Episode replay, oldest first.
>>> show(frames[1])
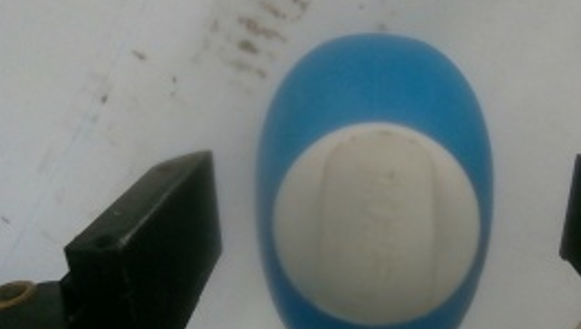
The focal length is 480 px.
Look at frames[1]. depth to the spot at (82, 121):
28.0 cm
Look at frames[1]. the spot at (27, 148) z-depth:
28.7 cm
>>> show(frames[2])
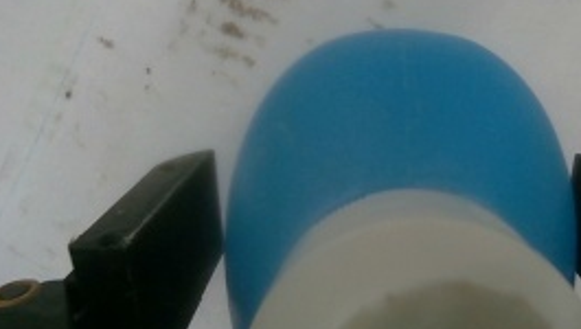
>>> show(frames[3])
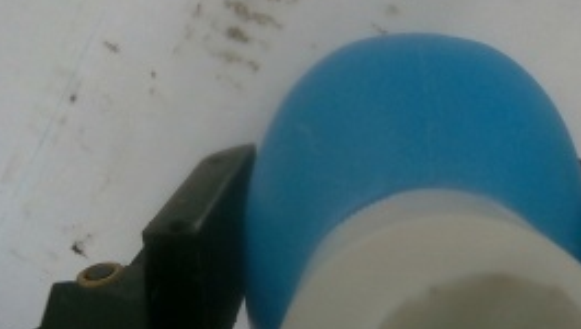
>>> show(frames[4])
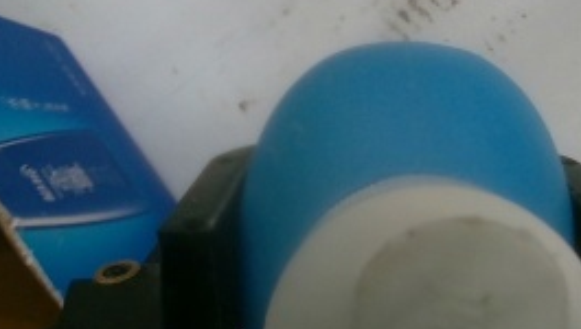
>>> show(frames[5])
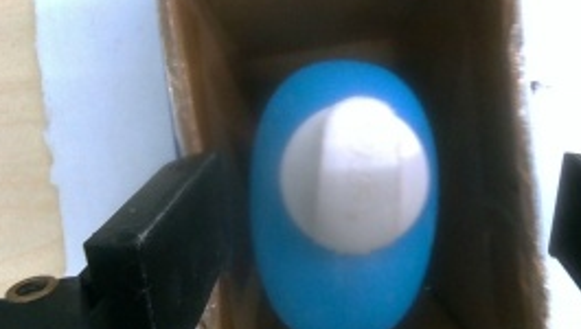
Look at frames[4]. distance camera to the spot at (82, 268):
24.1 cm
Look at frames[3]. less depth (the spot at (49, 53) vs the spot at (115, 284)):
the spot at (115, 284)
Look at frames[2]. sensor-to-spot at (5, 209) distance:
25.7 cm
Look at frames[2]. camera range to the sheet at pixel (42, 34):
23.8 cm
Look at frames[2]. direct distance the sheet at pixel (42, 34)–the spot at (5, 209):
9.0 cm
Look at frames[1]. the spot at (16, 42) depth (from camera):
28.1 cm
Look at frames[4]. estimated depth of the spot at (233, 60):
36.1 cm
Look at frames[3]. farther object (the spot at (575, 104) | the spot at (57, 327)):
the spot at (575, 104)
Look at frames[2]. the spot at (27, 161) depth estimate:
25.0 cm
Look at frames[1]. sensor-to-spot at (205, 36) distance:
26.4 cm
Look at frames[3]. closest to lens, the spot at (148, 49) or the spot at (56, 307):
the spot at (56, 307)
